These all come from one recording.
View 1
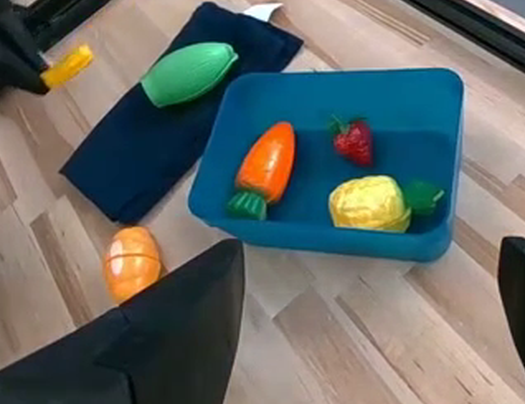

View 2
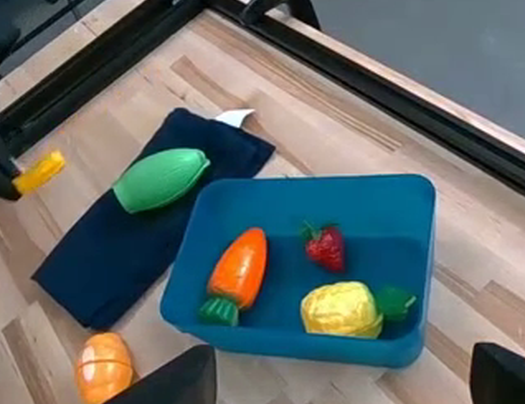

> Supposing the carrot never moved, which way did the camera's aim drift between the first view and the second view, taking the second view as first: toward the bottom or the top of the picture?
The bottom
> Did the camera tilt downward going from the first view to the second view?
No
